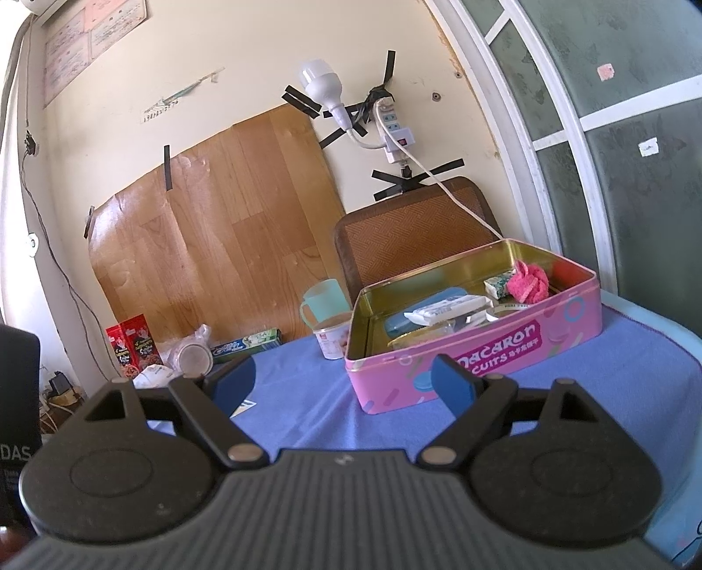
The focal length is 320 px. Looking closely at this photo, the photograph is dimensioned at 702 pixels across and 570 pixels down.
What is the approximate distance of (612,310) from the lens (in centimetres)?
30.0

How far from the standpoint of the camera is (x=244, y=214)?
74.2 cm

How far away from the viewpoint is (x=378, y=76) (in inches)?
26.39

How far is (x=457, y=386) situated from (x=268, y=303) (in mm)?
714

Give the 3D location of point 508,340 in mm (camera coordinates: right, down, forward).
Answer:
(161, 61, 289)

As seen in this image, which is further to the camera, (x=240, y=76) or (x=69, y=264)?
(x=69, y=264)

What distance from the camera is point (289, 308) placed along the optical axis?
0.78 m

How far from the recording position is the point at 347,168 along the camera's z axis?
719mm

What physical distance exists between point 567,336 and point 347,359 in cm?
23.7

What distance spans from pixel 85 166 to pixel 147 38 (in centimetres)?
44.7

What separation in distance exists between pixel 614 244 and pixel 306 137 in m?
0.67

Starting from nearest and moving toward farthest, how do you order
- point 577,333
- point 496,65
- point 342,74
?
point 577,333
point 496,65
point 342,74

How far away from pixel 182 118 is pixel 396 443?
0.86m

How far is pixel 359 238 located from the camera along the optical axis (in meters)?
0.72

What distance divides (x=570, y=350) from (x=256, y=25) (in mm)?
963

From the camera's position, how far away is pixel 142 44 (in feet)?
2.16

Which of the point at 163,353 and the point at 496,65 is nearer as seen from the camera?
the point at 496,65

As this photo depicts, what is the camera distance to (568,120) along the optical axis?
1.261ft

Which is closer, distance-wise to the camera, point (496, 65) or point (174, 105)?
point (496, 65)

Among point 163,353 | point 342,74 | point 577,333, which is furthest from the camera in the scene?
point 163,353

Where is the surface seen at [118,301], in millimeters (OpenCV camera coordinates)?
(-668, 69, 796)

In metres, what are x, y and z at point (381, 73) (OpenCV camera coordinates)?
(0.090, -0.492, 0.669)

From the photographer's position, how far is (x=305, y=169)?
715 millimetres
